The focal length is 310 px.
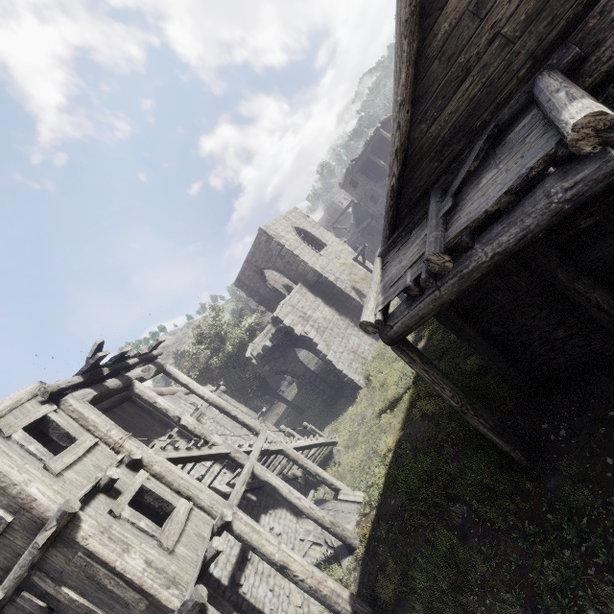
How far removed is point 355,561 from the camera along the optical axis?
9648 millimetres

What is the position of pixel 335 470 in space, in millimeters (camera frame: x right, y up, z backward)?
(1388, -8021, -15055)

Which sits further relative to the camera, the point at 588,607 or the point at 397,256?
the point at 397,256

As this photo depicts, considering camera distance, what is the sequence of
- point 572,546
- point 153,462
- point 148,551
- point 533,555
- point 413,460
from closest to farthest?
point 572,546 → point 533,555 → point 148,551 → point 153,462 → point 413,460

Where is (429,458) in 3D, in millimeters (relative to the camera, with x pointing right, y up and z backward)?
(3829, -4730, -9609)

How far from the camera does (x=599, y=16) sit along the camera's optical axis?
4.15m

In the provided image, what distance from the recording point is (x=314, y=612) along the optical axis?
9398mm

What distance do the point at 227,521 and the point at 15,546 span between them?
4023 millimetres

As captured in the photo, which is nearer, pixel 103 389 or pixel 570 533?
pixel 570 533

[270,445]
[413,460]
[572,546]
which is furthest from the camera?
[270,445]

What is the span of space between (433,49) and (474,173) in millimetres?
2105

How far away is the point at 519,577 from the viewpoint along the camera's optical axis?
5.57 metres

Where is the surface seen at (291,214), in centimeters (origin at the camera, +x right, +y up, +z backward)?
(-128, 751, -2491)

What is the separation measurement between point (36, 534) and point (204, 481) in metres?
6.18

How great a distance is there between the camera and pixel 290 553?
309 inches

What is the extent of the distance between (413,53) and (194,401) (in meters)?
15.5

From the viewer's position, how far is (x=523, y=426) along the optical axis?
7422 mm

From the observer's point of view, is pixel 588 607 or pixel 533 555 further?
pixel 533 555

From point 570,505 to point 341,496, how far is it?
8364mm

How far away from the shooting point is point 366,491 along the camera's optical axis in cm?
1162

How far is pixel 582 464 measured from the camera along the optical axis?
5875 millimetres

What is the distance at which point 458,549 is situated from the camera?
6.90 meters

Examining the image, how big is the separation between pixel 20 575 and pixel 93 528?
1.45 m
